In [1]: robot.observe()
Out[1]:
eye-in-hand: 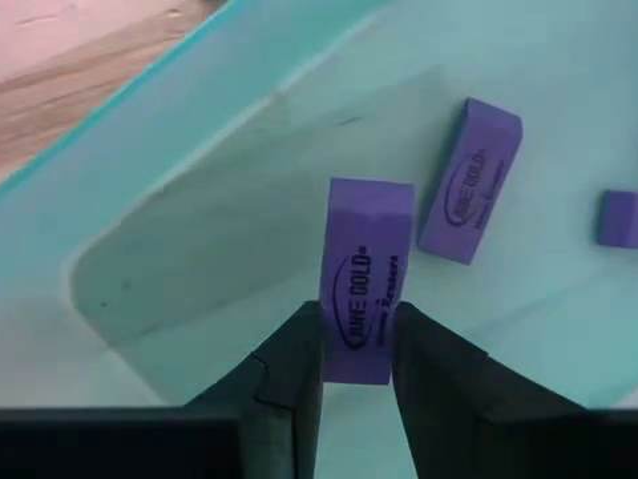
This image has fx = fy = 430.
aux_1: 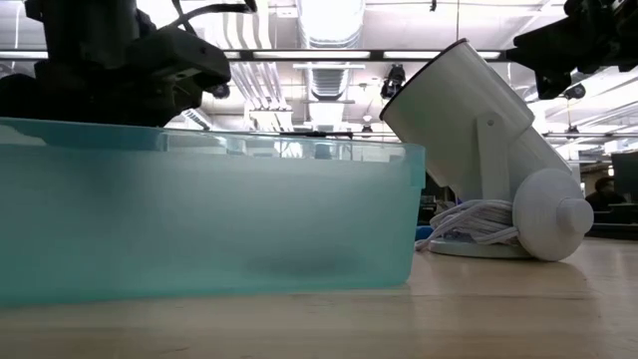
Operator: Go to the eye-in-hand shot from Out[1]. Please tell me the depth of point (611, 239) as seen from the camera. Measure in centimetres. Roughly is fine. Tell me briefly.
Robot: 15 cm or so.
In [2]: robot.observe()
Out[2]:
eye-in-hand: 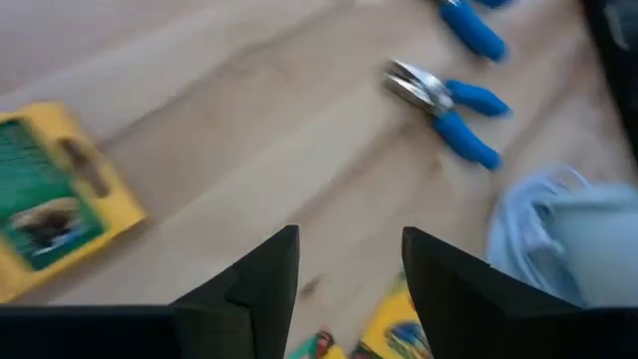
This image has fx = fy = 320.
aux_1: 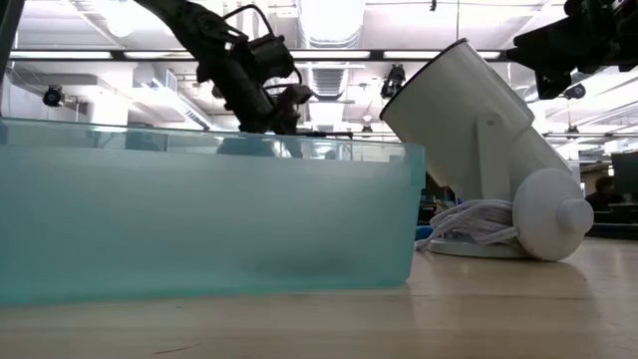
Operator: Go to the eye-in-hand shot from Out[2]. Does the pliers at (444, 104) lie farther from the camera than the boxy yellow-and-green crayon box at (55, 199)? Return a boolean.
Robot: True
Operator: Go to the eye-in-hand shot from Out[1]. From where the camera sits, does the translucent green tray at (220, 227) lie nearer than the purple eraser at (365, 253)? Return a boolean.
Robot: False
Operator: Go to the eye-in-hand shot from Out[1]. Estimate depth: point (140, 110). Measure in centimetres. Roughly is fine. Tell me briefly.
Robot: Depth: 13 cm.
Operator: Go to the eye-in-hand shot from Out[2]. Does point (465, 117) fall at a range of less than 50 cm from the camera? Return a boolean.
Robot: True
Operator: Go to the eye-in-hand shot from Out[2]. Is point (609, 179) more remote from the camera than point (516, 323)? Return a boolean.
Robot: True
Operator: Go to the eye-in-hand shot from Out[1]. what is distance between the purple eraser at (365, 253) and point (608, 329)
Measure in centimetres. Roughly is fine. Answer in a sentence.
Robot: I get 13 cm.
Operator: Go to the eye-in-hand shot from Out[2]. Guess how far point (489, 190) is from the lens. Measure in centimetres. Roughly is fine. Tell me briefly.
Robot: Maybe 30 cm.
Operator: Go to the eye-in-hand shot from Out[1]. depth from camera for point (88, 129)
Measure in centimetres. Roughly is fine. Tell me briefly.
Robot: Close to 13 cm.
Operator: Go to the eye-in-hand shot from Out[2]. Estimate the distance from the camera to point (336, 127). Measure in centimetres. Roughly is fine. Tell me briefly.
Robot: About 23 cm.
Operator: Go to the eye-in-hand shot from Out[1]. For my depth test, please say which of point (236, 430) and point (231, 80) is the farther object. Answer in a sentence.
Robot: Point (231, 80) sits farther back.
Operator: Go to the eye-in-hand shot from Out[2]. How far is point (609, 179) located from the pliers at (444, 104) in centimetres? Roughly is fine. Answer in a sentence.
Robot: They're about 33 cm apart.
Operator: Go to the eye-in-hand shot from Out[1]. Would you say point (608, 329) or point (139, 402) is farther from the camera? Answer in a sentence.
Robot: Point (608, 329) is the more distant one.
